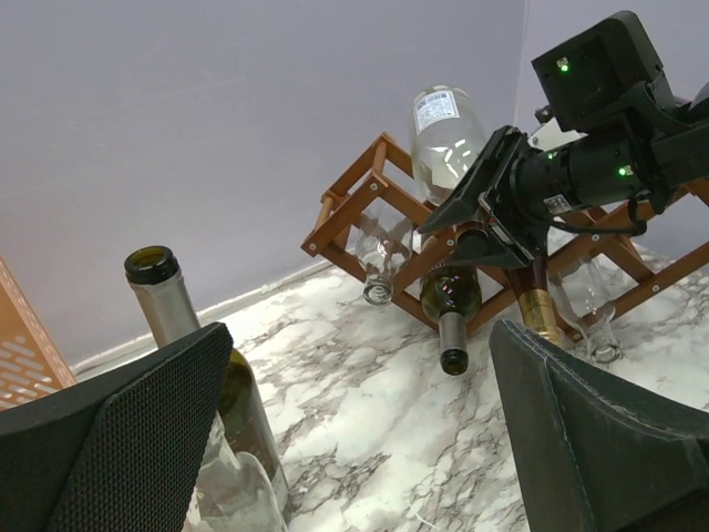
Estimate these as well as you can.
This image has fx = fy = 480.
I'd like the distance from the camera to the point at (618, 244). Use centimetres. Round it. about 49 cm
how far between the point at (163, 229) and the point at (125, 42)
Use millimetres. about 221 mm
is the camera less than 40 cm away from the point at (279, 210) nope
